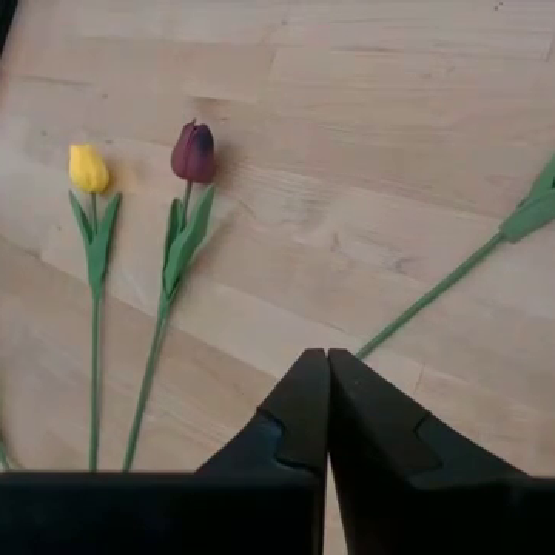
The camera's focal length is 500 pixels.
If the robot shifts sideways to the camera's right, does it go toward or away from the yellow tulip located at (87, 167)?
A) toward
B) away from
B

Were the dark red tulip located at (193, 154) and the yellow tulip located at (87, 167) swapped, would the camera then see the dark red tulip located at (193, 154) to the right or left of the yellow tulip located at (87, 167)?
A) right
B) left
B

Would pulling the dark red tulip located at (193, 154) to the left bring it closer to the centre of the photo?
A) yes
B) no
B

